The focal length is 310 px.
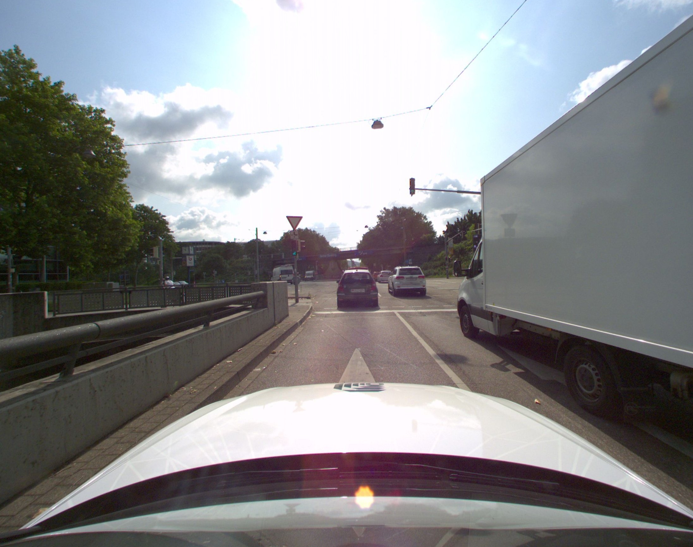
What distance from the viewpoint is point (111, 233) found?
78.9 feet

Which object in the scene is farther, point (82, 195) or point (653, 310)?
point (82, 195)

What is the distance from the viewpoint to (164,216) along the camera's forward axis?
58.3m

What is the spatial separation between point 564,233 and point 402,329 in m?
4.80

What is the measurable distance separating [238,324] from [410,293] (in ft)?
45.0

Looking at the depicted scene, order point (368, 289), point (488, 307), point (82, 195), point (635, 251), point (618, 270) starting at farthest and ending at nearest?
point (82, 195)
point (368, 289)
point (488, 307)
point (618, 270)
point (635, 251)

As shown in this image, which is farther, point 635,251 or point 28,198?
point 28,198

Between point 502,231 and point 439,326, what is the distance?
12.6 ft

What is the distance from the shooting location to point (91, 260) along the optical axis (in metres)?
22.3

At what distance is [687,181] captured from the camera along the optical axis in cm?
224

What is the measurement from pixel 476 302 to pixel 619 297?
3.20m

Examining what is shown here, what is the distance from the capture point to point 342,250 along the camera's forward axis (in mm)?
75247

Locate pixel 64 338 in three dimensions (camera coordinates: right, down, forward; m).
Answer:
(-8.45, 1.92, 9.49)

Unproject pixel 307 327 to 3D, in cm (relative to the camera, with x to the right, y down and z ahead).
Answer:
(-100, 139, 808)

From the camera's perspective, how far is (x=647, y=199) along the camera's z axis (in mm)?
2275

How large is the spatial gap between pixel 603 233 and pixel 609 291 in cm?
50

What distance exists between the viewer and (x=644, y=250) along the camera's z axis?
2.24m

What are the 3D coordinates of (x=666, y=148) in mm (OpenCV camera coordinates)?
(2472, -954, 2273)

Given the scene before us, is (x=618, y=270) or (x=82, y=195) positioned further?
(x=82, y=195)

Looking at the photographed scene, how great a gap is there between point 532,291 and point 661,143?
1943 mm

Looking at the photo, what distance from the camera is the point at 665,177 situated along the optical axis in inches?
88.2

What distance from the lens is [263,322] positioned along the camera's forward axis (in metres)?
7.06

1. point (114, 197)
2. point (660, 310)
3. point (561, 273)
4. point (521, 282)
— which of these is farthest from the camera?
point (114, 197)
